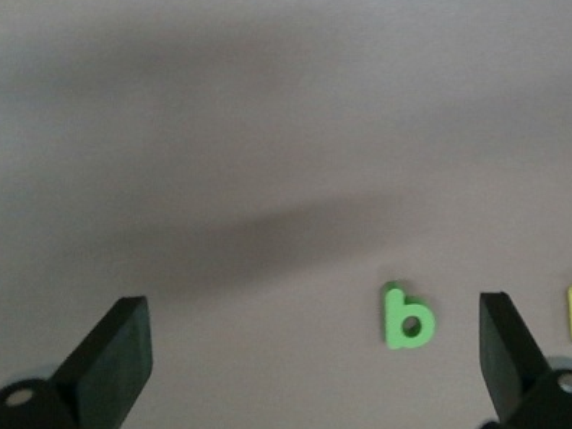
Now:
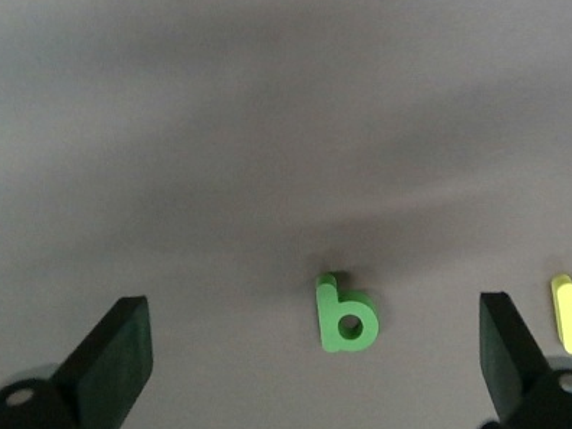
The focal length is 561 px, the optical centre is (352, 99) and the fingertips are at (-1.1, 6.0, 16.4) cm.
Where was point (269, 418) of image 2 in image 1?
[332, 410]
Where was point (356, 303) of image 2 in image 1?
[420, 306]
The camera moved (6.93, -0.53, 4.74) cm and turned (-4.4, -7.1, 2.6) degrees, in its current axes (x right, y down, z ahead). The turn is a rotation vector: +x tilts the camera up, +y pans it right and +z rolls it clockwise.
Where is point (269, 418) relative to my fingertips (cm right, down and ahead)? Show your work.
Same point in image 1: (332, 410)
Lens distortion: small
With the camera's turn undone = (332, 410) rotated by (4.4, 7.1, -2.6) degrees = (414, 356)
Parallax in x = 414 − 269 = 145 px
Pixels from centre = 414 − 352 = 62 px
Depth = (focal length × move right − pixels from centre × move ahead) ÷ parallax = (561 × 6.93 − 62 × 4.74) ÷ 145 = (3887.73 − 293.88) ÷ 145 = 3593.85 ÷ 145 = 24.8 cm
Right of the camera ≈ -3.7 cm
Down from the camera ≈ 14.3 cm
Offset = (right, down, depth) − fingertips = (-3.7, 14.3, 24.8) − (-1.1, 6.0, 16.4) = (-2.6, 8.3, 8.4) cm
Between the fingers? no
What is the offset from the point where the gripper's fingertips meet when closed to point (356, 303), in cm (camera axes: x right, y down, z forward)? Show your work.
Same point in image 1: (420, 306)
Lens distortion: small
With the camera's turn undone = (420, 306) rotated by (4.4, 7.1, -2.6) degrees = (498, 258)
Parallax in x = 498 − 356 = 142 px
Pixels from centre = 498 − 352 = 146 px
Depth = (focal length × move right − pixels from centre × move ahead) ÷ parallax = (561 × 6.93 − 146 × 4.74) ÷ 142 = (3887.73 − 692.04) ÷ 142 = 3195.69 ÷ 142 = 22.5 cm
Right of the camera = (x − centre x) × depth ÷ focal length = (356 − 352) × 22.5 ÷ 561 = 0.2 cm
Down from the camera = (y − centre y) × depth ÷ focal length = (303 − 99) × 22.5 ÷ 561 = 8.2 cm
Offset = (right, down, depth) − fingertips = (0.2, 8.2, 22.5) − (-1.1, 6.0, 16.4) = (1.3, 2.2, 6.1) cm
Between the fingers? no
